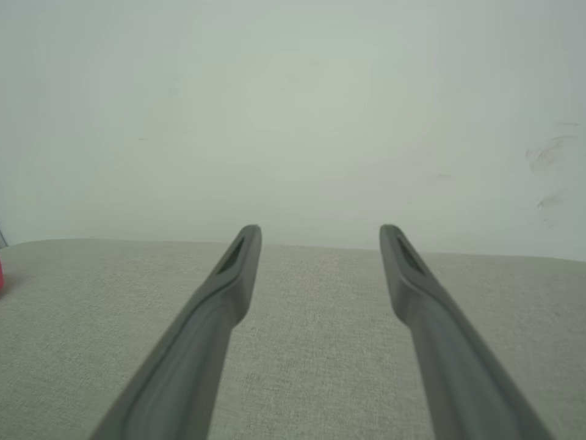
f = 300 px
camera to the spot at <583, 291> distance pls ~31.7 centimetres
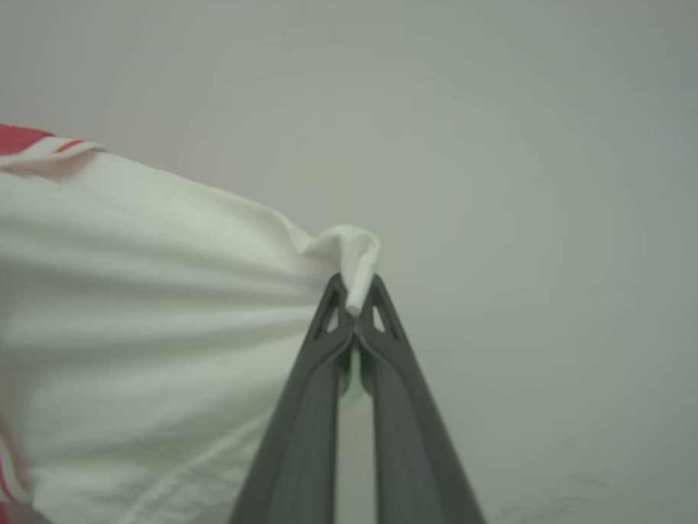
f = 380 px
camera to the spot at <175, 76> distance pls ~21.8 centimetres
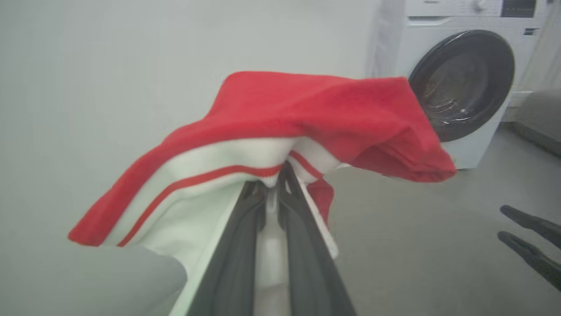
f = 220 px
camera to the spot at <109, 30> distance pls ~31.5 centimetres
